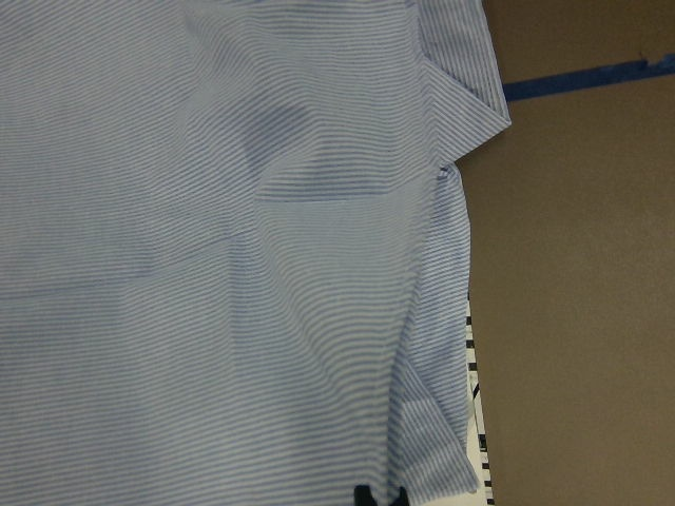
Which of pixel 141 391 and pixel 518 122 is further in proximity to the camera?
pixel 518 122

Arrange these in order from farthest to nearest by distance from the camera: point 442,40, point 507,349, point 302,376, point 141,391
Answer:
1. point 507,349
2. point 442,40
3. point 141,391
4. point 302,376

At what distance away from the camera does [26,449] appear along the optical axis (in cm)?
23.7

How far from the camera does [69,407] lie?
243mm

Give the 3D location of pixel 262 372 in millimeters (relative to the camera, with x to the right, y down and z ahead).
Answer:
(-36, 57, 228)

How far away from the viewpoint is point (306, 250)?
9.18 inches

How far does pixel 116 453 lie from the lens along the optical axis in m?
0.234

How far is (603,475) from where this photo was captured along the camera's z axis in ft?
0.941

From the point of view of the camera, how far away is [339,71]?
267 millimetres

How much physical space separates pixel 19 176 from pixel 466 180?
0.869ft

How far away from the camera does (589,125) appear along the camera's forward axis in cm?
26.4

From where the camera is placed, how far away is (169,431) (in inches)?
9.18

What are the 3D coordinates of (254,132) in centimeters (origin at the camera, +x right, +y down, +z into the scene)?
(-4.6, -6.5, 26.8)

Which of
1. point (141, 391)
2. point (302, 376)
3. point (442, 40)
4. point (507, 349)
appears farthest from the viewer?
point (507, 349)

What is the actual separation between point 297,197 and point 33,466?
0.607 feet

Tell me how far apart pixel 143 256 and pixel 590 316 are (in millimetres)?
256

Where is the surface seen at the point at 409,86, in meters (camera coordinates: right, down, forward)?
(0.039, -0.091, 0.269)

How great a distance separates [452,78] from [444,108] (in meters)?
0.017

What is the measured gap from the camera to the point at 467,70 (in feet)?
0.880

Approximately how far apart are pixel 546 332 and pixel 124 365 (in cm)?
23.4

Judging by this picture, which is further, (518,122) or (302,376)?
(518,122)

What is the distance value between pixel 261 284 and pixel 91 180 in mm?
127
